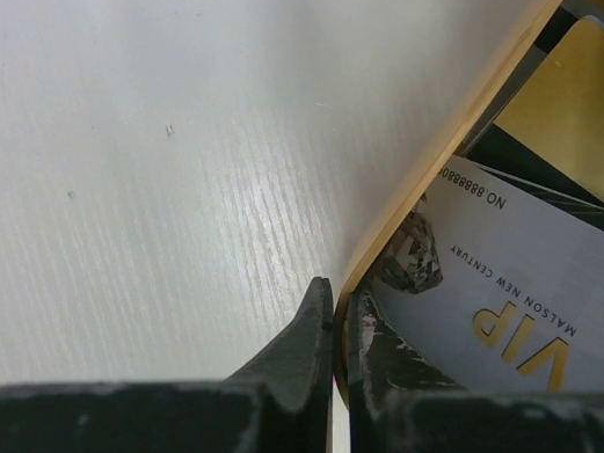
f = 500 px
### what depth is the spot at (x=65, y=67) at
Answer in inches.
Approx. 6.9 in

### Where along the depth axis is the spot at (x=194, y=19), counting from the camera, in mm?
Approx. 165 mm

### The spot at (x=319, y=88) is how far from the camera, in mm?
Approx. 162 mm

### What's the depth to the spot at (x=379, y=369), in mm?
Approx. 81 mm

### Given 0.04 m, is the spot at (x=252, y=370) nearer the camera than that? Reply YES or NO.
NO

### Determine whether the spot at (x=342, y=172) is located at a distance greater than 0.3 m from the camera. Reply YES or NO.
NO

